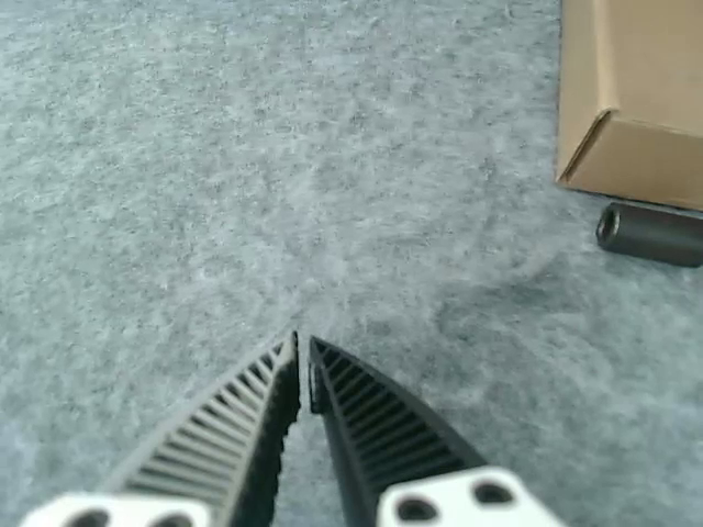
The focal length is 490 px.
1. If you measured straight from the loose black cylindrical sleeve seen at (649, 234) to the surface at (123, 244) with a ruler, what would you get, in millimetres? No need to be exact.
206 millimeters.
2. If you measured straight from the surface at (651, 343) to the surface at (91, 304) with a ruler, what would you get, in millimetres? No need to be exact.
211 millimeters.
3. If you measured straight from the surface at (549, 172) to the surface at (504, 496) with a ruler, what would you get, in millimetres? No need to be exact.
175 millimeters.
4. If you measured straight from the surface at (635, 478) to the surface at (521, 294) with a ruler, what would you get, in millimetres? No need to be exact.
70 millimeters.
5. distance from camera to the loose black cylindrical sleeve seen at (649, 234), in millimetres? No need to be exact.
183 millimeters.
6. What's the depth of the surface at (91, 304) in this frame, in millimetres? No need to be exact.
195 millimeters.
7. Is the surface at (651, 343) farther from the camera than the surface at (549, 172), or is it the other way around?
The surface at (549, 172).
